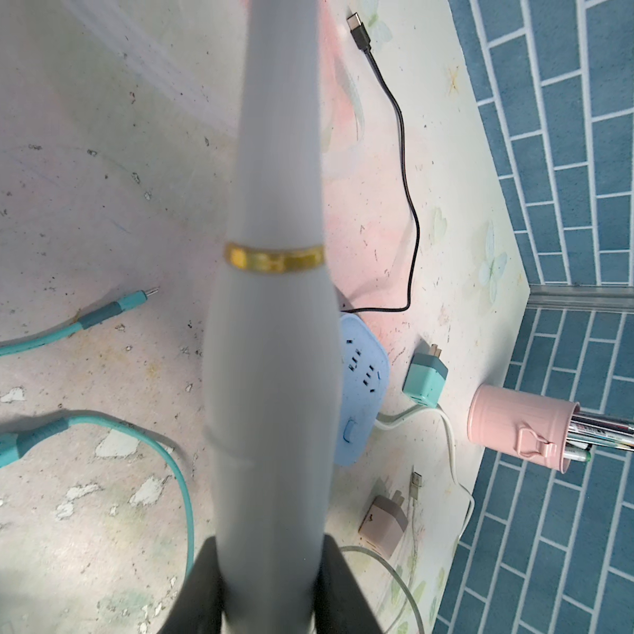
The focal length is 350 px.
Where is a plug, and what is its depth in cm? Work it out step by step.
Location: (426, 373)
Edge pixels: (408, 368), (445, 380)
Apparent span = √((445 − 408)² + (380 − 368)²) = 39 px
True span ≈ 4.2 cm
Depth = focal length × true span ÷ apparent span = 350 × 4.2 ÷ 39 = 37.7 cm
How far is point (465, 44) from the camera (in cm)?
38.1
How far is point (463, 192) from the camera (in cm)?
42.0
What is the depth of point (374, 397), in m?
0.292
